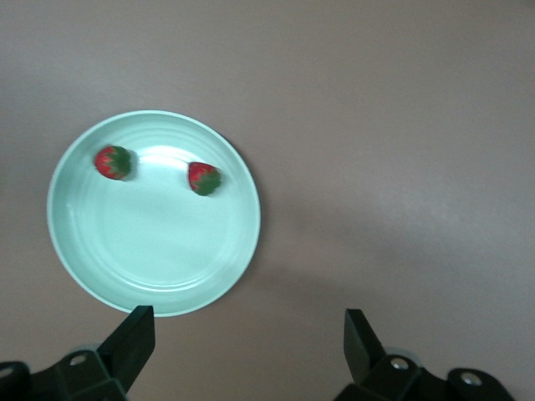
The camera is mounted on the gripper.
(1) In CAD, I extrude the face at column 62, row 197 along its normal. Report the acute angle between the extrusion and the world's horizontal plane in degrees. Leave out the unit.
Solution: 41
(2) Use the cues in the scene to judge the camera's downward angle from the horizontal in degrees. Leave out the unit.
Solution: 83
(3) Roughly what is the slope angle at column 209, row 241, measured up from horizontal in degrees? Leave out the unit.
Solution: 4
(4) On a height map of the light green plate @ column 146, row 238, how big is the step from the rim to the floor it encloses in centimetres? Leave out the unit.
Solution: 2.3
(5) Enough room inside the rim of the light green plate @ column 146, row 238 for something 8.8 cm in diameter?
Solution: yes
